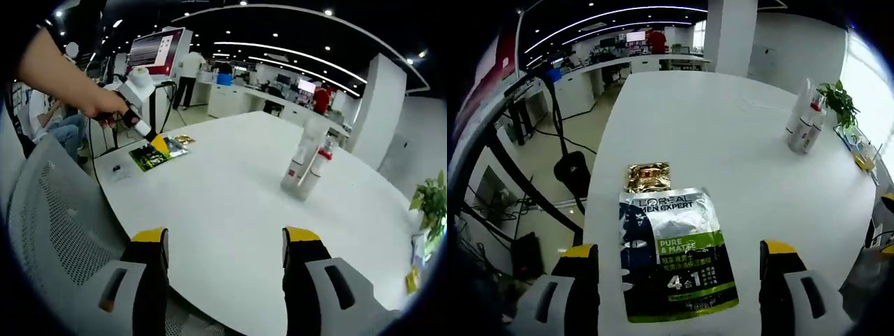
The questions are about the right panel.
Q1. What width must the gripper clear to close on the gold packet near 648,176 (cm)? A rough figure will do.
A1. roughly 6 centimeters

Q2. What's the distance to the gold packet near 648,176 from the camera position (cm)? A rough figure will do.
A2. roughly 21 centimeters

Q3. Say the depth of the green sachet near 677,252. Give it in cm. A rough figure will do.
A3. roughly 14 centimeters

